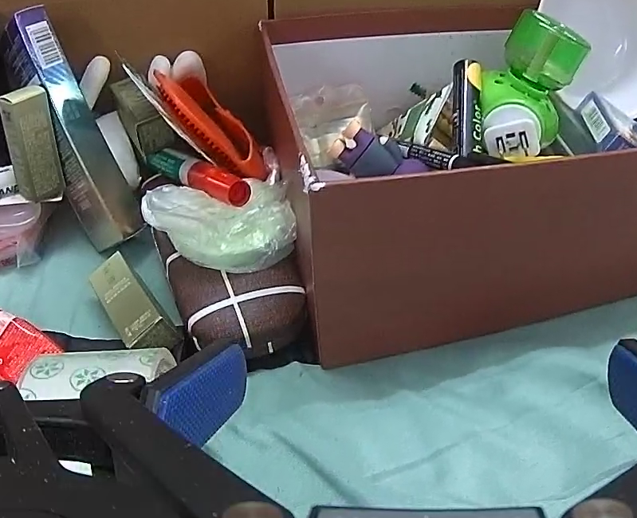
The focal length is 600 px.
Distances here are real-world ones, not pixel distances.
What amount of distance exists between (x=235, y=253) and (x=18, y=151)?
139 mm

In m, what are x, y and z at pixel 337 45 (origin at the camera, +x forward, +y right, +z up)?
(0.347, 0.009, 0.130)

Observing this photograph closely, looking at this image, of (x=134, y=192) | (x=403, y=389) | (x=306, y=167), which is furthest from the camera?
(x=134, y=192)

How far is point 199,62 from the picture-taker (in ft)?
1.121

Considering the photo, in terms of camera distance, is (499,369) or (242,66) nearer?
(499,369)

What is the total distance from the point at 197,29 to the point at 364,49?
105mm

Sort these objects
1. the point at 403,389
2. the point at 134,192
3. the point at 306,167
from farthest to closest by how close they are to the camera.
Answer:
the point at 134,192 → the point at 403,389 → the point at 306,167

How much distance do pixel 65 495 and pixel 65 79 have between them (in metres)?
0.282

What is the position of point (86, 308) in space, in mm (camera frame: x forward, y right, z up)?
(296, -123, -28)

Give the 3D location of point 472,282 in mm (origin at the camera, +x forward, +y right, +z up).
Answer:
(249, 66, -11)

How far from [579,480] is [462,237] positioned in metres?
0.113

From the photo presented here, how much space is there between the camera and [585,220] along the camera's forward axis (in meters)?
0.237

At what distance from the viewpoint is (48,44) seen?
28.7 centimetres

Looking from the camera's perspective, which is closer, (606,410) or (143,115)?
(606,410)

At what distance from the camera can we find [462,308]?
0.260 metres

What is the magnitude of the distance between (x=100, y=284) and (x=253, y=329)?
0.086 metres

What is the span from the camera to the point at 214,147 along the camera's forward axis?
0.295 meters

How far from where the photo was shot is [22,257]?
312mm

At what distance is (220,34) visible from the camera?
0.336m

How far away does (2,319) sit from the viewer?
265mm

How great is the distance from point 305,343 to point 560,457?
126 mm

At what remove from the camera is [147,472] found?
2.98 inches

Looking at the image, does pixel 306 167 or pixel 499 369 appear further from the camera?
pixel 499 369
